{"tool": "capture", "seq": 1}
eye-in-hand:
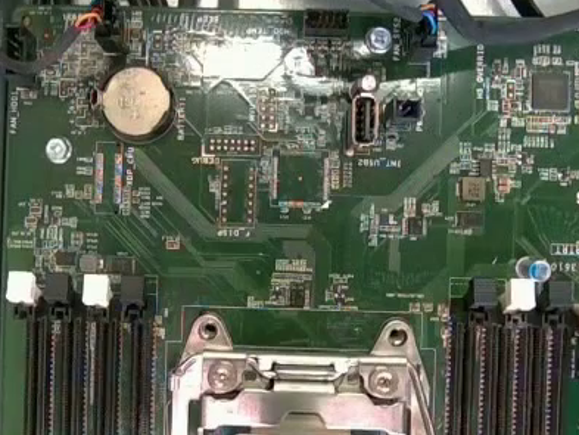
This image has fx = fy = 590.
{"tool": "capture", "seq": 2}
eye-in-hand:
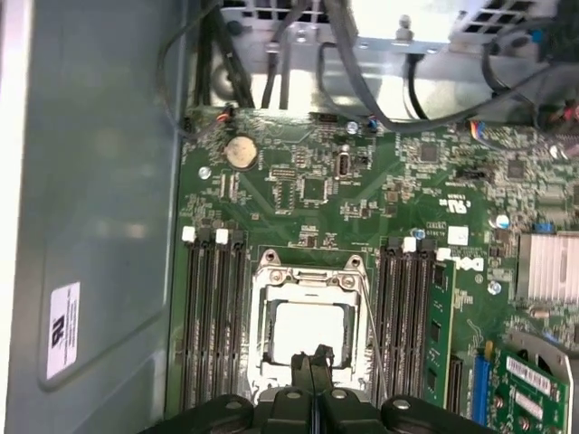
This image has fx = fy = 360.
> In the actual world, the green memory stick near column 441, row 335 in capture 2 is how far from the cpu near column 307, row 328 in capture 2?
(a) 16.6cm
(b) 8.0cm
b
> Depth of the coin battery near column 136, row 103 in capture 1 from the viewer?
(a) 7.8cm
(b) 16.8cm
b
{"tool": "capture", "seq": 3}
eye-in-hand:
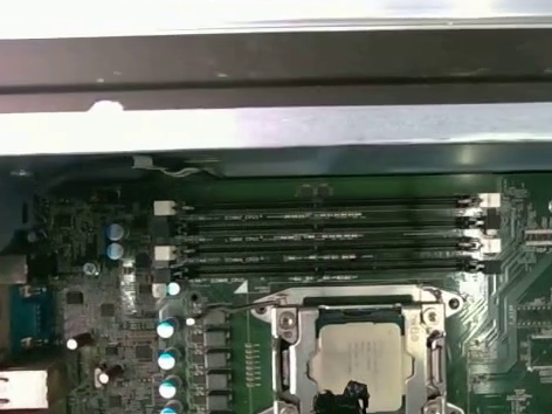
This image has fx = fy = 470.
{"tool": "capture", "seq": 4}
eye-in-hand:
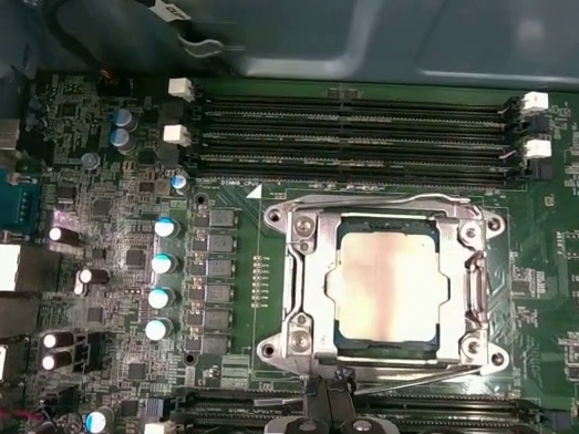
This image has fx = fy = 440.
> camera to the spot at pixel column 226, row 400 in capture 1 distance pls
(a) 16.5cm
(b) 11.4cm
a
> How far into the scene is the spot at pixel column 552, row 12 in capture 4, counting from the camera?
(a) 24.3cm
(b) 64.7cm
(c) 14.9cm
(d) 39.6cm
c
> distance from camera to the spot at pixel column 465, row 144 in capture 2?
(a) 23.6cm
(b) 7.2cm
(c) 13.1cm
a
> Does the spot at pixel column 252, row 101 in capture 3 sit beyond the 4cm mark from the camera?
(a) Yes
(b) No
a
